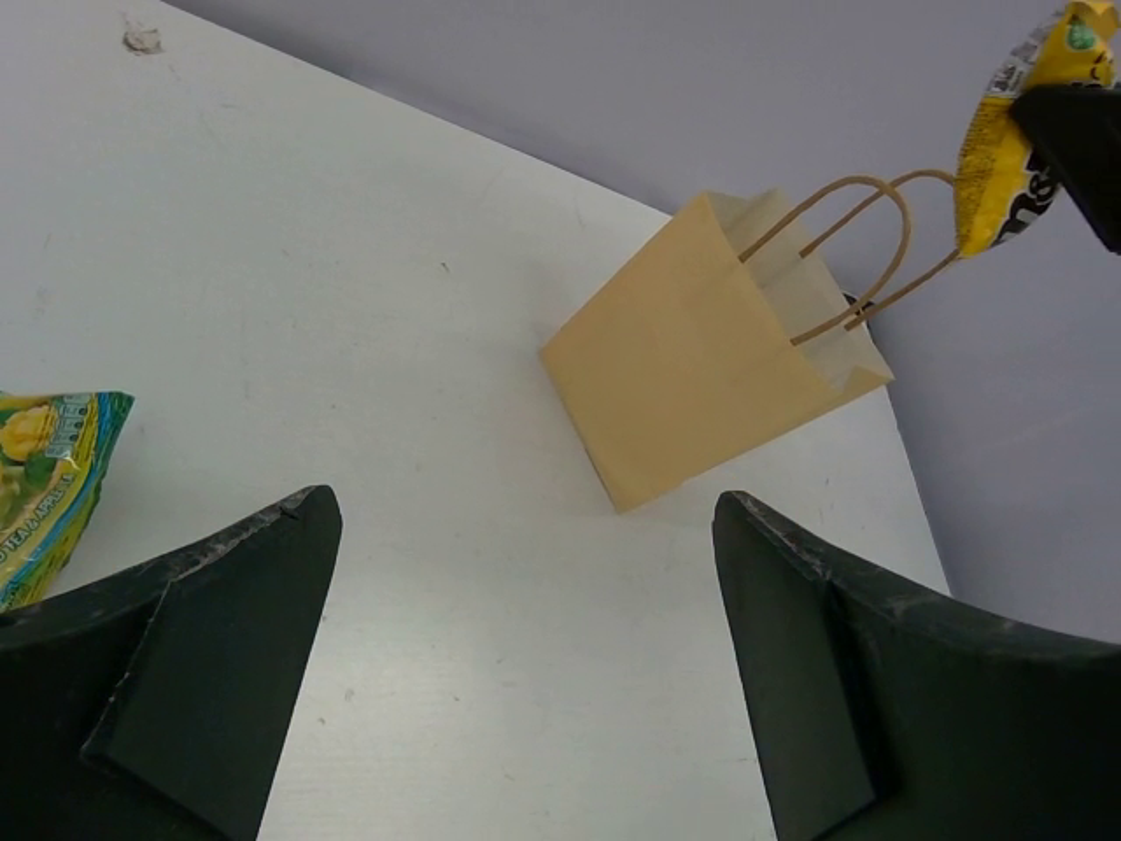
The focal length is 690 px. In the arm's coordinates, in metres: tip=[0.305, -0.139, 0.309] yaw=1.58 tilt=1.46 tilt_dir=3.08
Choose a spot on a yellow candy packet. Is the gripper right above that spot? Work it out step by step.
Yellow candy packet: at (1006, 184)
Going straight down, the gripper lands at: (240, 703)
Offset right in the picture: about 0.227 m
Offset up in the picture: about 0.202 m
Picture right, in the arm's axes = (cos(yaw), sin(yaw)) = (cos(1.58), sin(1.58)) = (-0.009, 1.000)
Picture up, in the arm's axes = (-sin(yaw), cos(yaw)) = (-1.000, -0.009)
Move = offset right * picture right + offset up * picture up = 0.227 * (-0.009, 1.000) + 0.202 * (-1.000, -0.009) = (-0.204, 0.225) m
Goal = tip + move = (0.305, -0.139) + (-0.204, 0.225) = (0.101, 0.086) m
Length of the move = sqrt((-0.204)^2 + 0.225^2) = 0.304 m
Lined up (within 0.02 m)? 0.304 >= 0.02, so no
